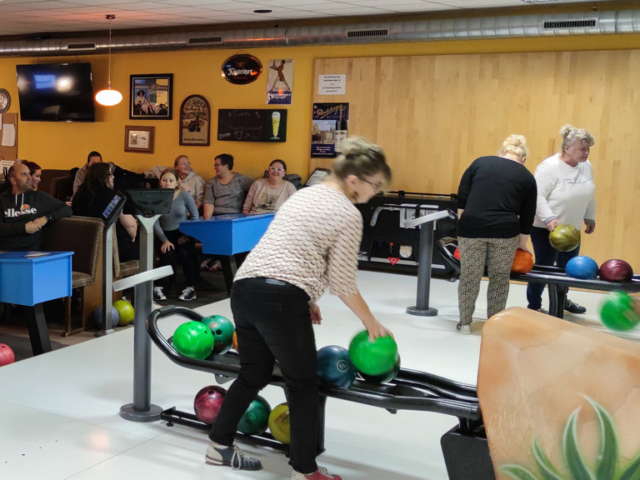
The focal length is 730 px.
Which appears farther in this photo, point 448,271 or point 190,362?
point 448,271

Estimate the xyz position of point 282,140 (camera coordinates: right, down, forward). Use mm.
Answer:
(-494, -1297, 9469)

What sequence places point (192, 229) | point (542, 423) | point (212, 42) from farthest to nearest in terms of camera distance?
point (212, 42) → point (192, 229) → point (542, 423)

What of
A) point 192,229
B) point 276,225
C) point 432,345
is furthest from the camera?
point 192,229

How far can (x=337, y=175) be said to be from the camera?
2.88 m

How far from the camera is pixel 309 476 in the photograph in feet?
9.32

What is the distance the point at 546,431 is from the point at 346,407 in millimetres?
1885

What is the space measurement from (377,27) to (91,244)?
4516 mm

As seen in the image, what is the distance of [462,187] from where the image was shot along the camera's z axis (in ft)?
17.5

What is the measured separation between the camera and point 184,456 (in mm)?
3188

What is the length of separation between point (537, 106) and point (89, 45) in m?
6.35

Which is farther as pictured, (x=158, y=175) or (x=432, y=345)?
(x=158, y=175)

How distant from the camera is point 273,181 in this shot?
8.48 meters

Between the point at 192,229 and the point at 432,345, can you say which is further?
the point at 192,229

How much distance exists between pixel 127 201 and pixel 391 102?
12.7 ft

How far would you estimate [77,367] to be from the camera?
4430mm

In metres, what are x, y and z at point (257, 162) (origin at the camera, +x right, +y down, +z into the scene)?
(-0.83, -1.03, 9.68)

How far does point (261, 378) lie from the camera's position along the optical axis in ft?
9.62

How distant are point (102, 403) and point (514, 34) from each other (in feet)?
19.3

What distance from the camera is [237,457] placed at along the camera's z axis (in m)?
3.05

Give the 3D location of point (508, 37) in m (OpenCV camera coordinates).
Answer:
(2.03, -2.18, 7.81)

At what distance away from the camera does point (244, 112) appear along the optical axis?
31.8 ft

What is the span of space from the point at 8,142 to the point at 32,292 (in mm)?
8203
